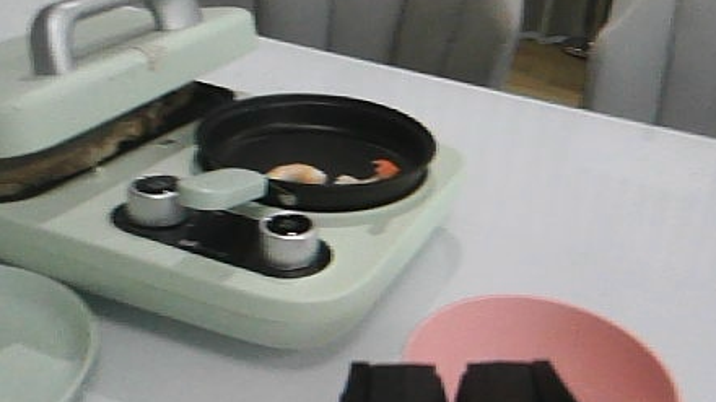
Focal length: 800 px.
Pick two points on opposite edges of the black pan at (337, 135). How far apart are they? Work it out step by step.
True size ~ 15.5 cm
Edges: (199, 152), (433, 152)
Apparent size = 433 - 199 = 234 px
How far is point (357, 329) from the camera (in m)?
0.487
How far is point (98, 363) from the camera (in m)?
0.434
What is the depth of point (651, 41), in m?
1.238
